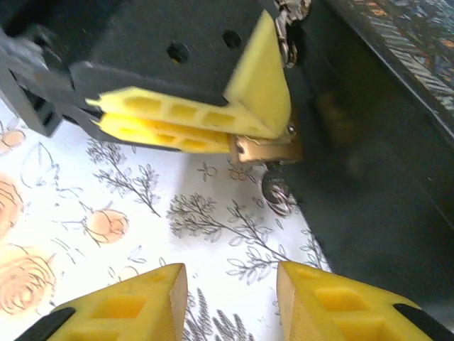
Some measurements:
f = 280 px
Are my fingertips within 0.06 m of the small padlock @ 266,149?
Yes

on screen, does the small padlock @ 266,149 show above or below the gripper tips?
Above

